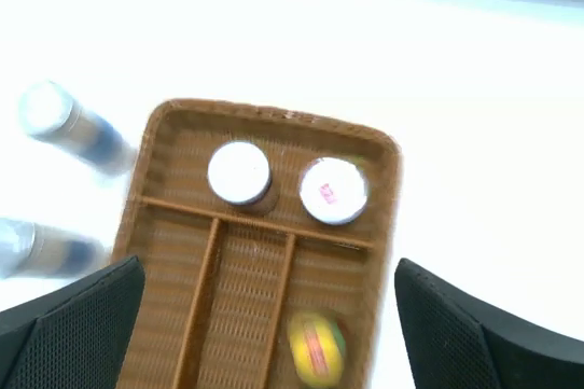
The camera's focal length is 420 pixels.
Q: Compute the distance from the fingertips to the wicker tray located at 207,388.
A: About 402 mm
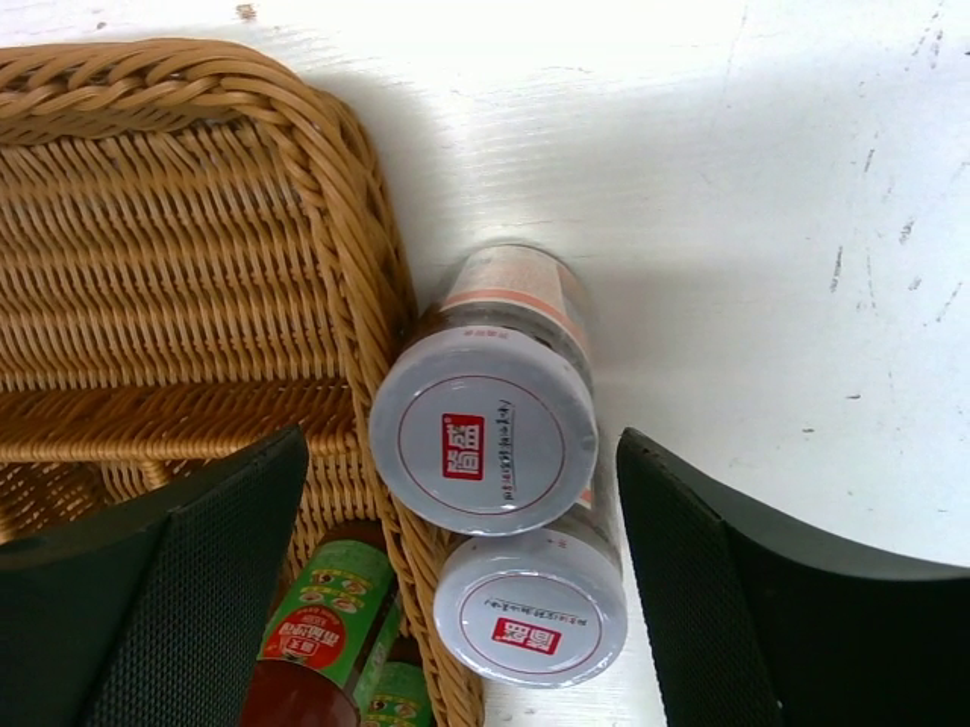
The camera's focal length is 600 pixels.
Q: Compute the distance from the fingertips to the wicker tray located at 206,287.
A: About 152 mm
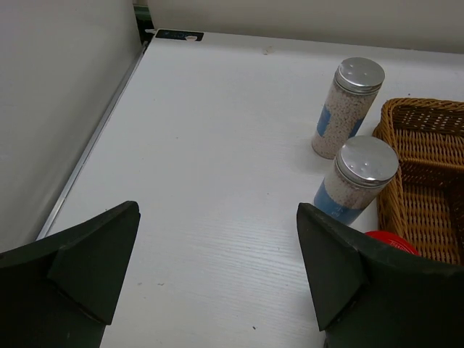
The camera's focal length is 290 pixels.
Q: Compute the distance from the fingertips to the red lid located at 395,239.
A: About 191 mm
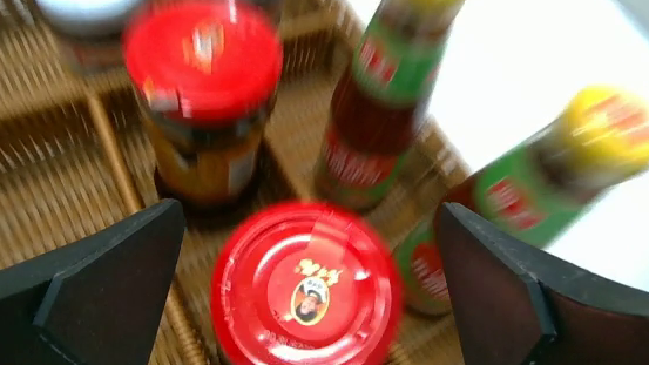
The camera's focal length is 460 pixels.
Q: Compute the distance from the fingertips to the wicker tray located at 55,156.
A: About 226 mm
